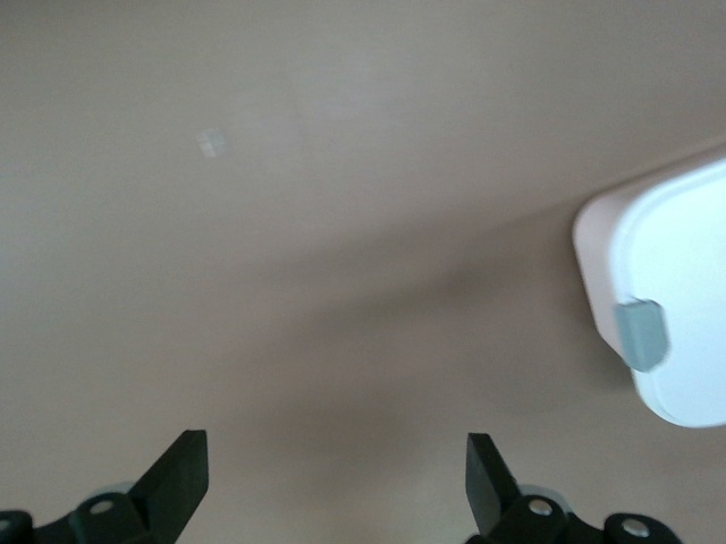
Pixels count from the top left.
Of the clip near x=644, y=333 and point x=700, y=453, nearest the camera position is the clip near x=644, y=333.
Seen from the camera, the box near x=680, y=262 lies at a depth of 37 cm.
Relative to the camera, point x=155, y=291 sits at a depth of 51 cm.
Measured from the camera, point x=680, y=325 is 38 cm away.
